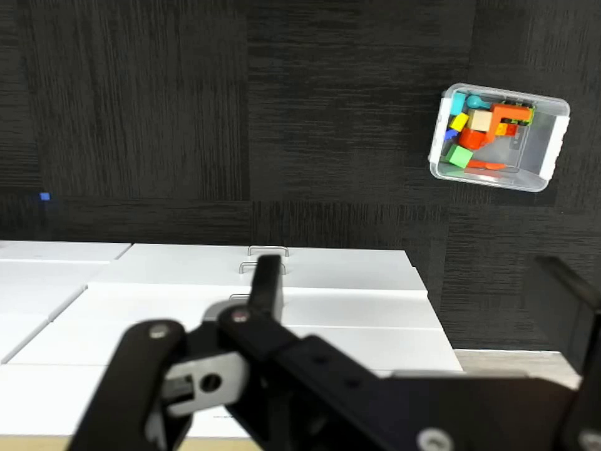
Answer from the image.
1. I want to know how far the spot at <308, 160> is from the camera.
Its depth is about 53.3 inches.
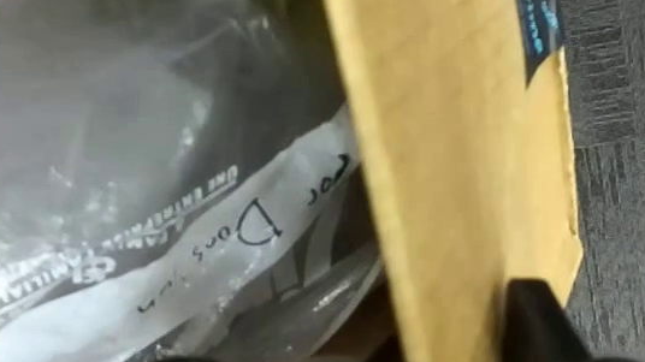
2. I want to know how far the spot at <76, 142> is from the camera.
Its depth is about 8.3 inches.
